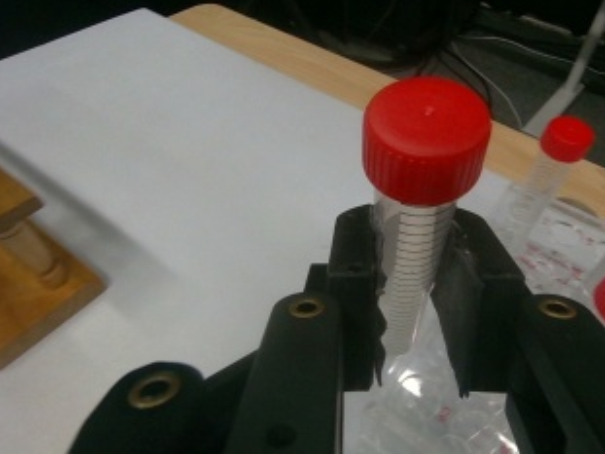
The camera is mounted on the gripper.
1. Edge to edge, how wide is the red cap near (427, 119)? A rough figure will do.
Approx. 16 mm
